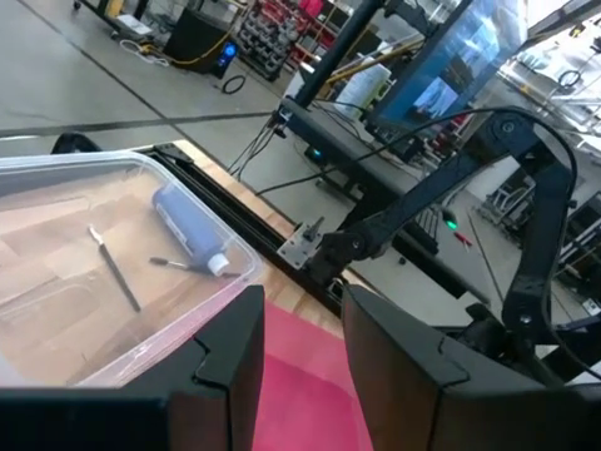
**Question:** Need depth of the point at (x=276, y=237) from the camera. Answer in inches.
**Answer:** 29.5in or so.

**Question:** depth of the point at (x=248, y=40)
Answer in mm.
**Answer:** Its depth is about 5431mm.

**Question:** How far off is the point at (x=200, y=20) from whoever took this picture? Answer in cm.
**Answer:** 427.8cm from the camera.

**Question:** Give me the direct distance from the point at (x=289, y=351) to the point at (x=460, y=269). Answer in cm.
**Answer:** 77.9cm

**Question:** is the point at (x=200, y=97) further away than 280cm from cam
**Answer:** Yes.

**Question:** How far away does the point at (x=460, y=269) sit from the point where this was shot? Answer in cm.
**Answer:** Approximately 115.8cm.

